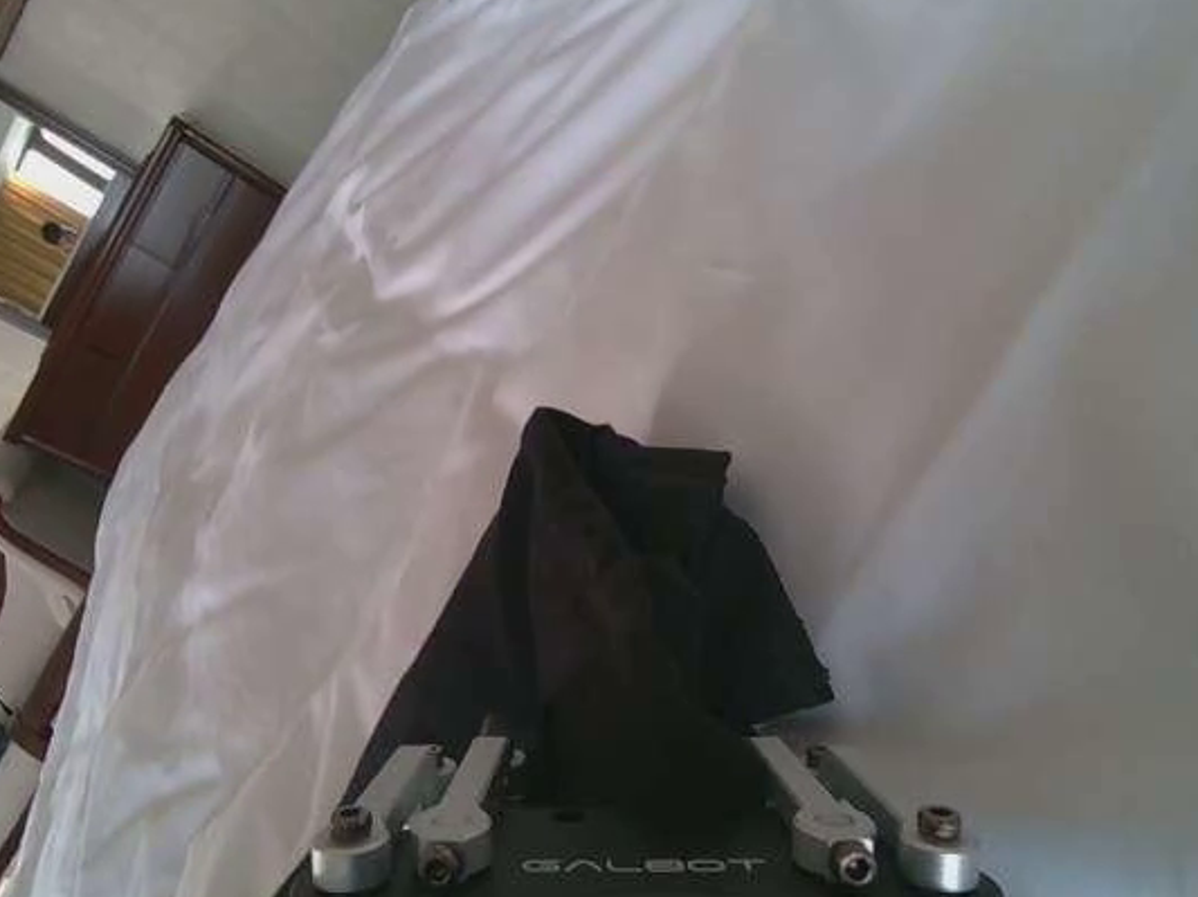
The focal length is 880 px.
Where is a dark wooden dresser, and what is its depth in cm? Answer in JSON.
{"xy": [142, 297], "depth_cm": 279.2}
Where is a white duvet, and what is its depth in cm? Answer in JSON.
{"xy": [942, 252], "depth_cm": 20.5}
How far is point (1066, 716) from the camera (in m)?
0.146
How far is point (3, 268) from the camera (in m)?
2.996
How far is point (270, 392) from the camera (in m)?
0.764
